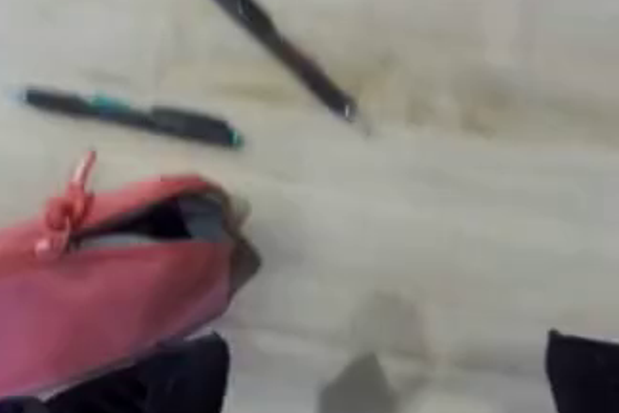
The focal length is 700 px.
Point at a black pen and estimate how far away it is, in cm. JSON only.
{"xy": [159, 119], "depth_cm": 41.1}
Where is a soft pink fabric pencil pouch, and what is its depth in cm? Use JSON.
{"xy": [44, 301], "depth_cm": 33.0}
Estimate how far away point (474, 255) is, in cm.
39.7
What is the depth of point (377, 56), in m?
0.415
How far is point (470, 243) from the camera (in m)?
0.398
